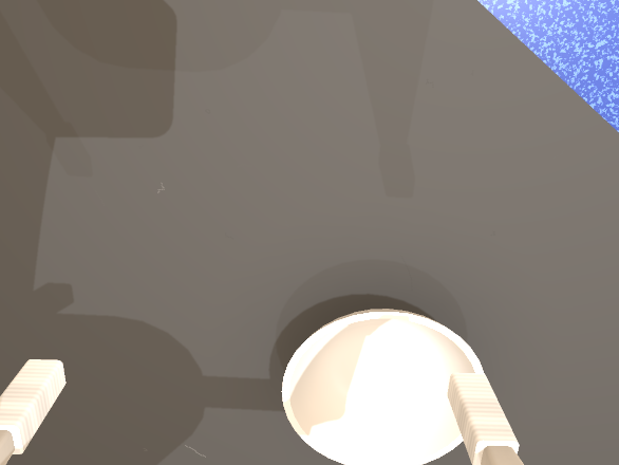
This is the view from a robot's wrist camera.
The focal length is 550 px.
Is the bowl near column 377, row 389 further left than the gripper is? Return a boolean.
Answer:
False
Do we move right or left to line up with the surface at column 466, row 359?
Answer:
Right.
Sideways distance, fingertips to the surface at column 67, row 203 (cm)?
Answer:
8.0cm to the left.
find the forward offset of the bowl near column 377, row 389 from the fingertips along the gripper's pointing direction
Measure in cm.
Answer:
Around 7.1cm.
